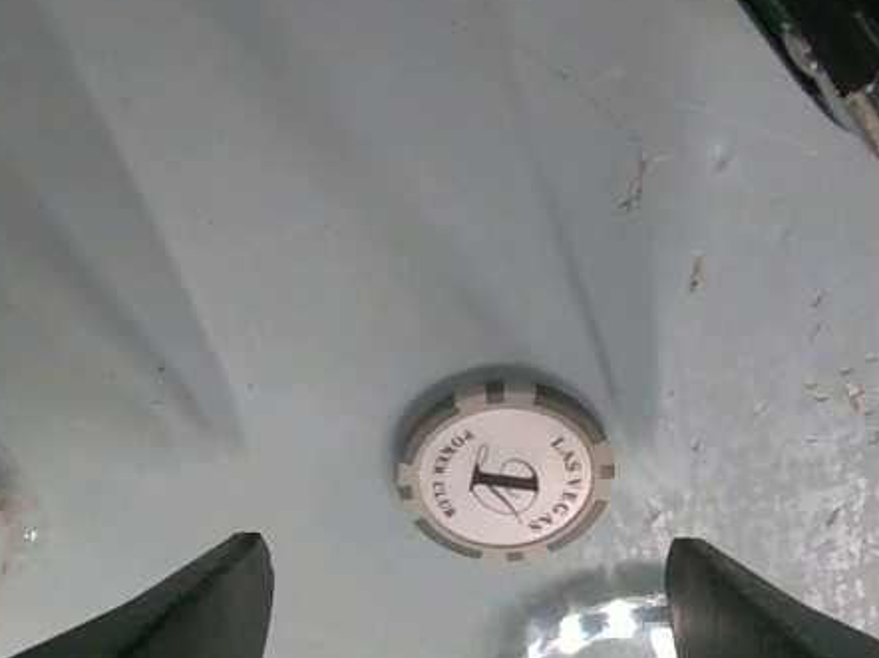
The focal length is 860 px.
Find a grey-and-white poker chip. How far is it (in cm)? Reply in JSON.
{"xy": [506, 466], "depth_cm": 15.7}
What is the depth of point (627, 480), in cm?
16.3
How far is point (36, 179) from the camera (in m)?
0.128
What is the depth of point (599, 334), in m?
0.144
